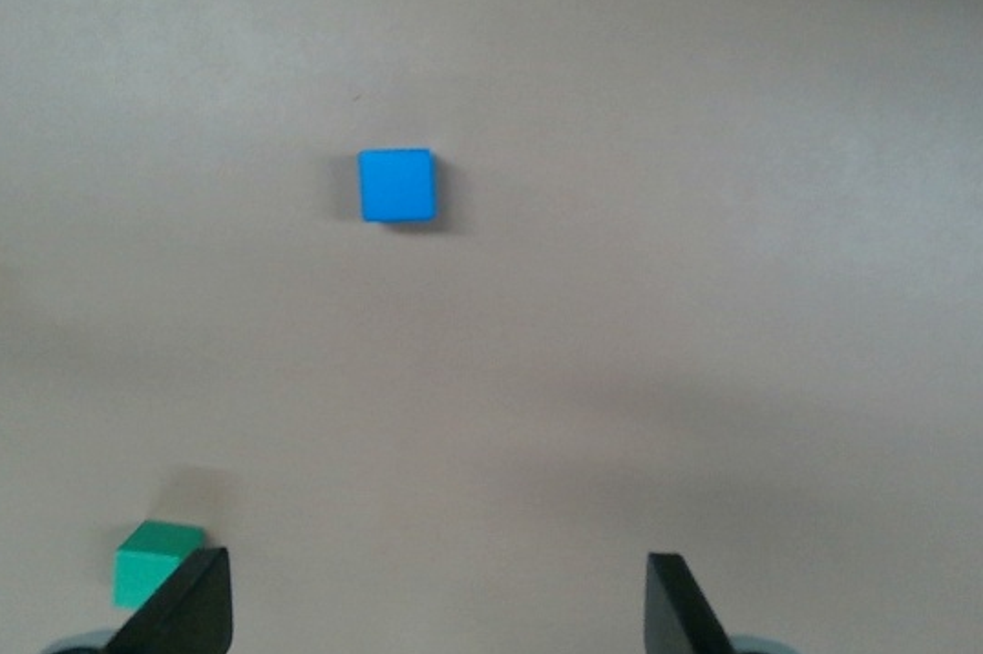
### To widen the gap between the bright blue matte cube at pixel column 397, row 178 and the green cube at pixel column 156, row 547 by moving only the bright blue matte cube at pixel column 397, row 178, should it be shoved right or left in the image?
Right

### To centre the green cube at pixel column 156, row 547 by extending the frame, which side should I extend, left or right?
Left

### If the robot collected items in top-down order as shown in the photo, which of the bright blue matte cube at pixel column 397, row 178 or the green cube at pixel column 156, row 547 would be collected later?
The green cube

